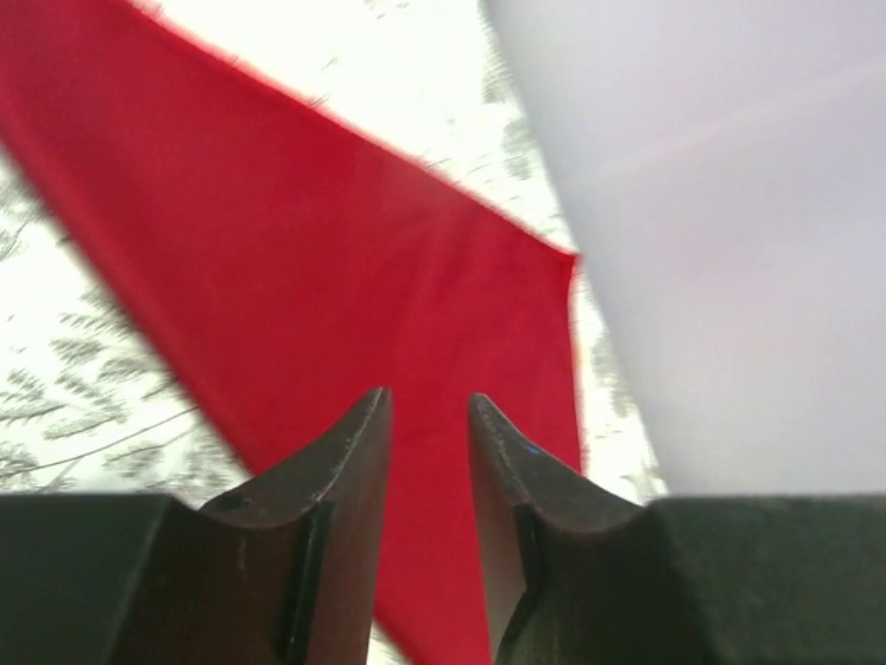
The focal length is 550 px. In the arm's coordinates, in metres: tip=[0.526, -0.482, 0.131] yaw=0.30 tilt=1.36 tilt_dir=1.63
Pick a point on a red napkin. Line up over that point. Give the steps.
Red napkin: pixel (296, 266)
Spot straight below the gripper: (230, 445)
Error right in the image ≈ 0.018 m
Error up in the image ≈ 0.085 m
Image right, in the arm's axes = (cos(yaw), sin(yaw)) = (cos(0.30), sin(0.30)) = (0.955, 0.296)
Image up, in the arm's axes = (-sin(yaw), cos(yaw)) = (-0.296, 0.955)
Move = error right · image right + error up · image up = 0.018 · (0.955, 0.296) + 0.085 · (-0.296, 0.955) = (-0.008, 0.087) m
Target = tip + move = (0.526, -0.482) + (-0.008, 0.087) = (0.518, -0.395) m
Distance to move = √((-0.008)² + 0.087²) = 0.087 m
Lined up already (within 0.02 m)? 0.087 ≥ 0.02, so no
